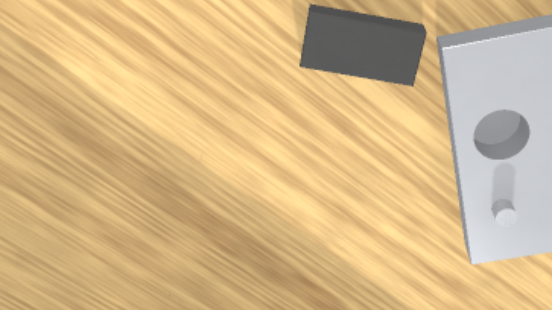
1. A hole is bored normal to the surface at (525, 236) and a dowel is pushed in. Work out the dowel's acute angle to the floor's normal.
0°
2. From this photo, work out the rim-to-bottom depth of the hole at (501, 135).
1 inch
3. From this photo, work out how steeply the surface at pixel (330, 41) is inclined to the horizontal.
0°
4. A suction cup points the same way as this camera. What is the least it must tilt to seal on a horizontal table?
28°
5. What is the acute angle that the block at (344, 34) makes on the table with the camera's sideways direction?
8°
